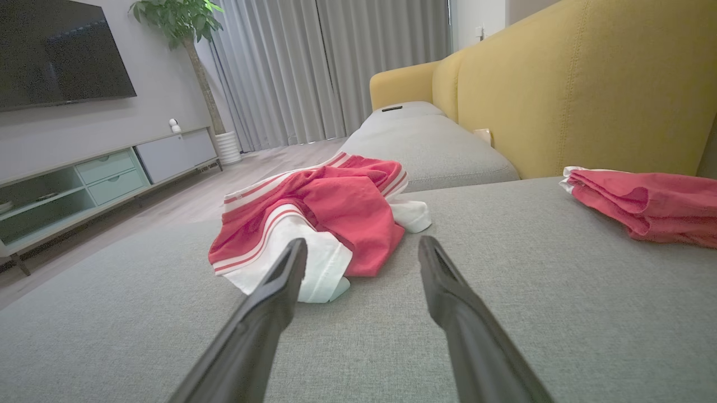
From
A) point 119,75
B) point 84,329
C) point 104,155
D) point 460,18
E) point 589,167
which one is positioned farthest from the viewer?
point 460,18

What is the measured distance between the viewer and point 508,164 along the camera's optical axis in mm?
676

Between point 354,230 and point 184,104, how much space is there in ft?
12.068

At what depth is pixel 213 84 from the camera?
354.7 cm

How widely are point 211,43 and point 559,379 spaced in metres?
4.528

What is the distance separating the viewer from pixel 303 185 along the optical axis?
0.297 m

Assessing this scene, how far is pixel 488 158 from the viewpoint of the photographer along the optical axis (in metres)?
0.698

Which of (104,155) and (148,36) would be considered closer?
(104,155)

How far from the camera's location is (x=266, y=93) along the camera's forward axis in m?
3.735

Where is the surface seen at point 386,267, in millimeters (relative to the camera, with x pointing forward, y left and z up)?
(284, -28, -46)

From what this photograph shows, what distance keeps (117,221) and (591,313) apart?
8.927ft

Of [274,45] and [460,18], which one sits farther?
[274,45]

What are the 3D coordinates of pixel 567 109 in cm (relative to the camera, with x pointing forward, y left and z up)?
(52.2, -40.5, 22.1)

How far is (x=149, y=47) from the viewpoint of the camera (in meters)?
2.638

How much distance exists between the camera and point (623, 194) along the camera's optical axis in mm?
262

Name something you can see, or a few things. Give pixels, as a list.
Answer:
- garment (319, 223)

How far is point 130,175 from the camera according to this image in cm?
205.2

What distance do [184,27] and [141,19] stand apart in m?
0.397
